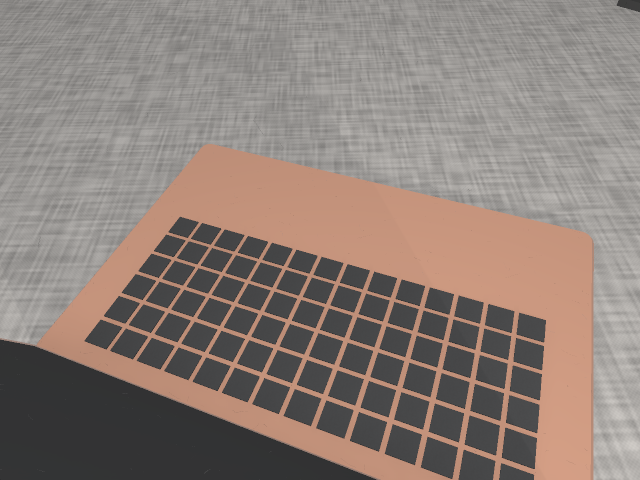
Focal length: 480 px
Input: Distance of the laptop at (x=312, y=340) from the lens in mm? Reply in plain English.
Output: The camera sees the laptop at (x=312, y=340) at a depth of 291 mm.
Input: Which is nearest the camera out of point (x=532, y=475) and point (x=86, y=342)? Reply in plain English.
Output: Of point (x=532, y=475) and point (x=86, y=342), the lower depth value goes to point (x=532, y=475).
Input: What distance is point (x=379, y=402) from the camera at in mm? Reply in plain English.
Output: By my estimate, point (x=379, y=402) is 264 mm from the camera.
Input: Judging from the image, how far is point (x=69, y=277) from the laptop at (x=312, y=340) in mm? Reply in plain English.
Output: The direct distance between point (x=69, y=277) and the laptop at (x=312, y=340) works out to 184 mm.
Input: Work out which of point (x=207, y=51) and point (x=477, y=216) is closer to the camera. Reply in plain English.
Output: Between point (x=477, y=216) and point (x=207, y=51), the nearer to the camera turns out to be point (x=477, y=216).
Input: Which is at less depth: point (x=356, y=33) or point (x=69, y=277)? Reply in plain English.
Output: When point (x=356, y=33) and point (x=69, y=277) are compared by distance to the camera, the closer is point (x=69, y=277).
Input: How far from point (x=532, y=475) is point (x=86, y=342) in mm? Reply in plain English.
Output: The distance from point (x=86, y=342) to point (x=532, y=475) is 261 mm.
